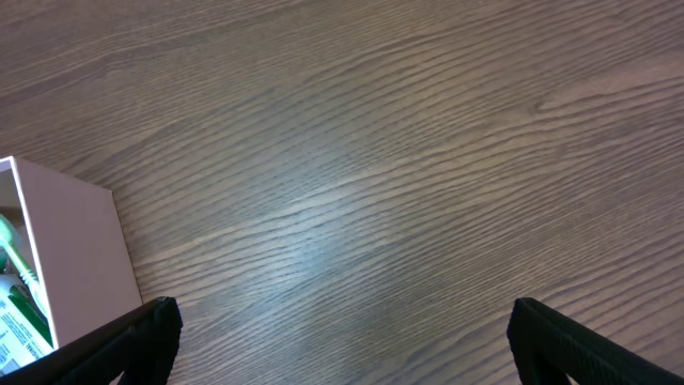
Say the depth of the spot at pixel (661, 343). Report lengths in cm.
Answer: Approximately 30.4 cm.
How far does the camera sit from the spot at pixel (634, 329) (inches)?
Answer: Approximately 12.1 in.
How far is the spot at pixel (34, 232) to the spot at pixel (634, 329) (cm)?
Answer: Approximately 47.6 cm.
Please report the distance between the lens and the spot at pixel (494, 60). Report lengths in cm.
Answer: Approximately 36.9 cm.
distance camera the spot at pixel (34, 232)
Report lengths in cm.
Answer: Approximately 22.0 cm.
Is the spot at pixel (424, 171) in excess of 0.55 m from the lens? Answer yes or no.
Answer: No.
